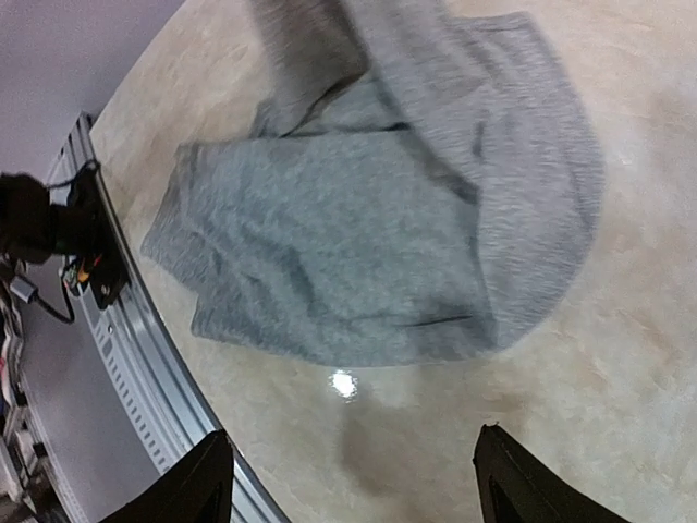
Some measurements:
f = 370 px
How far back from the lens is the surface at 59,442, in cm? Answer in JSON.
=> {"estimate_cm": 45.2}
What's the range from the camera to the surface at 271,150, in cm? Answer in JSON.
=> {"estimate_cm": 29.9}
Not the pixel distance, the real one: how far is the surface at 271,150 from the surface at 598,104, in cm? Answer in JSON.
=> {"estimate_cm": 25.7}
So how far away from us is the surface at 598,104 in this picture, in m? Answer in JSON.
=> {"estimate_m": 0.203}
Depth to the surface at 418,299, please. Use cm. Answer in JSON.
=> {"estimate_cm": 24.7}
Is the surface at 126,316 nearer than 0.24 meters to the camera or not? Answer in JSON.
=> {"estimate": false}
